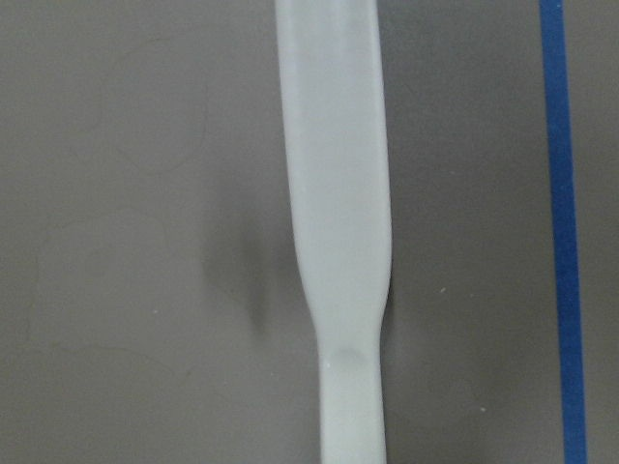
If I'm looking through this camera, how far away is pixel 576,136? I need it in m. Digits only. 0.206
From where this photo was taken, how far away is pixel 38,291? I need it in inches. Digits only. 9.9
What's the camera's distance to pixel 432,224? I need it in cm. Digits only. 21.7
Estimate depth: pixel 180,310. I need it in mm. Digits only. 239
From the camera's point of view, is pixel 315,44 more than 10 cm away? Yes.
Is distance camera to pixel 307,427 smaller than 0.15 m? No.
